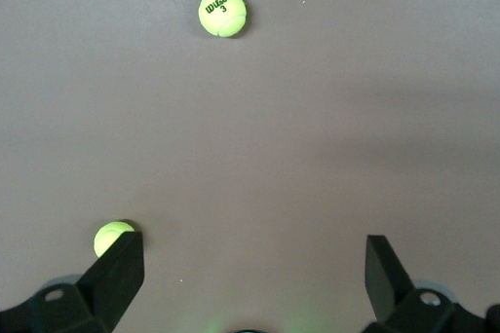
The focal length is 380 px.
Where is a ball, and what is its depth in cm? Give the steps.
Location: (222, 13)
Endpoints: (198, 13), (246, 13)
Span in the image = 246 − 198 = 48 px
Real span ≈ 6.8 cm
Distance from the camera = focal length × real span ÷ span in the image = 380 × 6.8 ÷ 48 = 53.8 cm
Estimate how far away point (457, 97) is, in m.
0.608
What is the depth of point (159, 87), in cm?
61.0
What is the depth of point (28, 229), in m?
0.660
